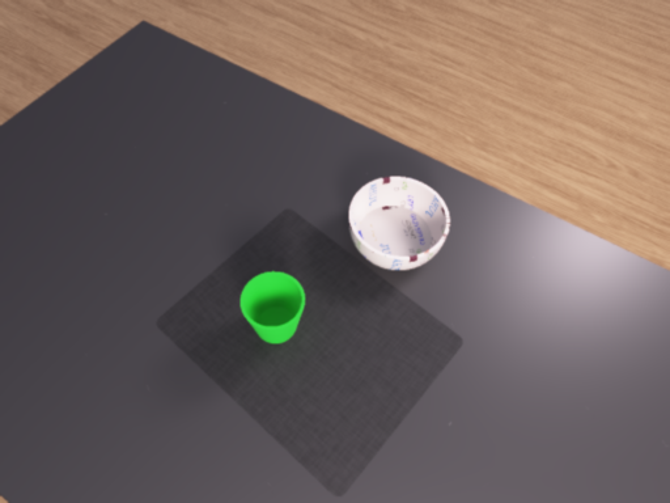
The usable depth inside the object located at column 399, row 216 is 2 inches.
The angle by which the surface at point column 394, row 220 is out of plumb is 90°.
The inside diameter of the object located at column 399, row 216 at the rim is 6 inches.
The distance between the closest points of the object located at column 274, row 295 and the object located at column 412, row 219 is 5 inches.
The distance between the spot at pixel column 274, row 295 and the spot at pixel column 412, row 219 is 10 inches.
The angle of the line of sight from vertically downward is 32°.
